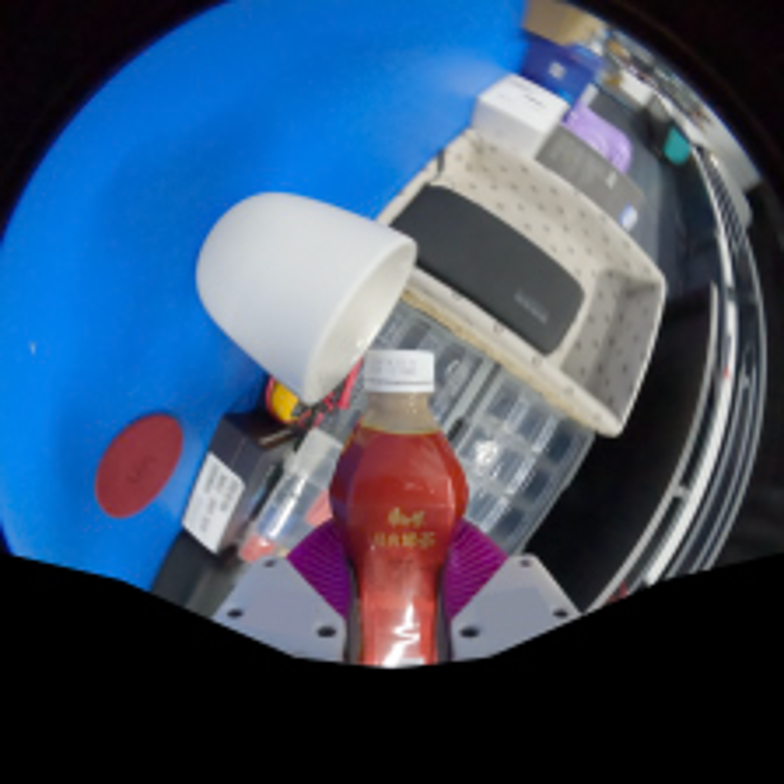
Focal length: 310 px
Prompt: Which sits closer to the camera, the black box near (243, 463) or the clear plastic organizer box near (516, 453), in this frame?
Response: The black box

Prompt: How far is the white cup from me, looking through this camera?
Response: 96 millimeters

